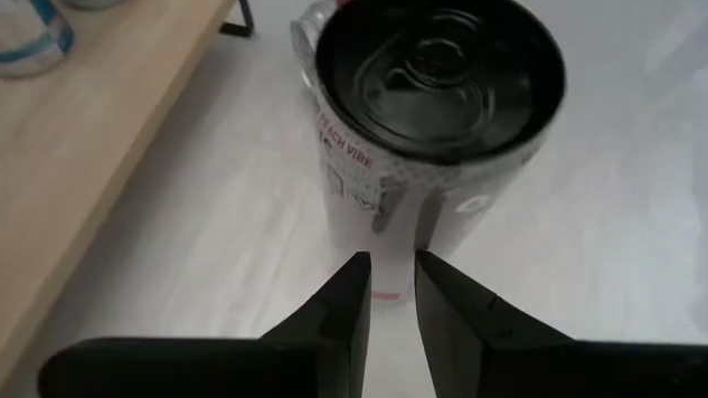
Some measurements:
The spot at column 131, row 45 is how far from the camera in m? 0.232
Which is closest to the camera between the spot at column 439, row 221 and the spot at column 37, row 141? spot at column 439, row 221
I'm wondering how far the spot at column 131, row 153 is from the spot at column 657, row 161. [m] 0.348
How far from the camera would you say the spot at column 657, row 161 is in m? 0.258
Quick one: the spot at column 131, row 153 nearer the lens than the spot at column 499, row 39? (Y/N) N
